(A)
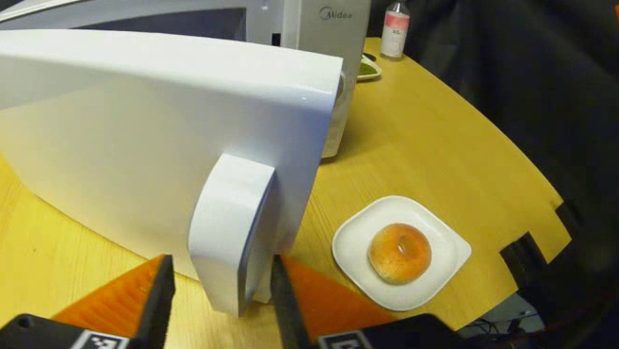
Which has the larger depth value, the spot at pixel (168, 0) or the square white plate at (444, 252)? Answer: The square white plate at (444, 252) sits farther back.
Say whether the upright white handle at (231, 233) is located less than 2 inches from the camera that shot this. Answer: No.
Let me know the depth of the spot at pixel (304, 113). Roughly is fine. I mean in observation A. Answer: Roughly 4 inches from the viewpoint.
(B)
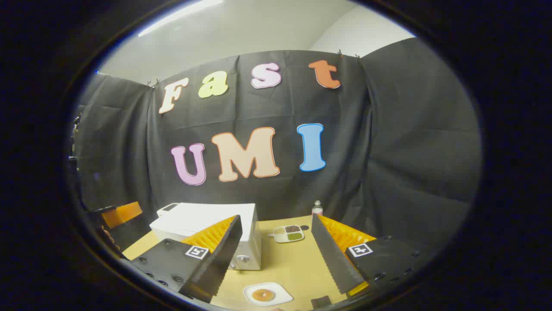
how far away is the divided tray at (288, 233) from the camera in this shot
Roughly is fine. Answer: It's about 26 inches away.
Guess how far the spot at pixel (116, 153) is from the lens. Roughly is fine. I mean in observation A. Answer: I'd estimate 5 inches.
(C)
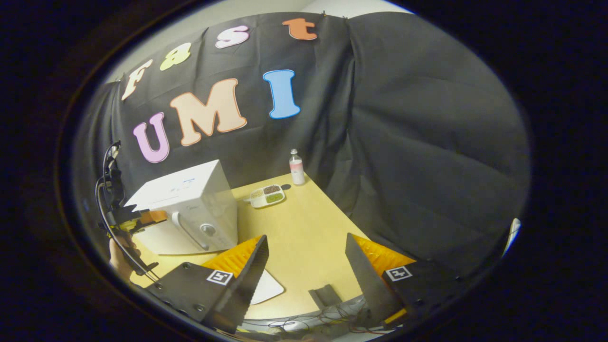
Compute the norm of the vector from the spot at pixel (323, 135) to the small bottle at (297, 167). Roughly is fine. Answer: Somewhere around 12 inches.
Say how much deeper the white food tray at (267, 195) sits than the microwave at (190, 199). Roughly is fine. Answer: 16 inches behind.
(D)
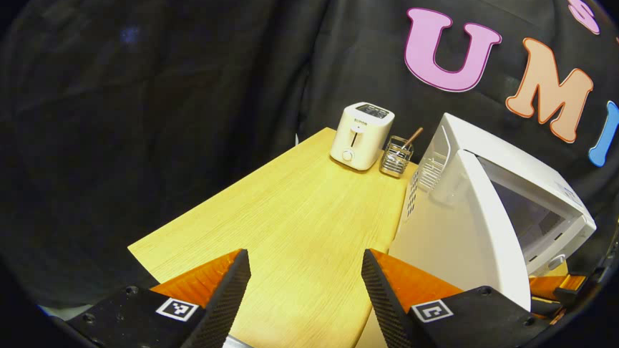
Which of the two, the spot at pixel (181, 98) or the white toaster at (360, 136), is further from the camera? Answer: My answer is the white toaster at (360, 136).
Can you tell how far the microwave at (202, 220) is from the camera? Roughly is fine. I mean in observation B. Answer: It's roughly 18 inches from the lens.
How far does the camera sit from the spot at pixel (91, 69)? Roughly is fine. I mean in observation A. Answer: Close to 4 inches.
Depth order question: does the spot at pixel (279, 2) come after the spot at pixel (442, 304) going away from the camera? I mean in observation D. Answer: Yes.
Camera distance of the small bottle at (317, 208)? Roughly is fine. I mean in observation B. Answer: Somewhere near 27 inches.
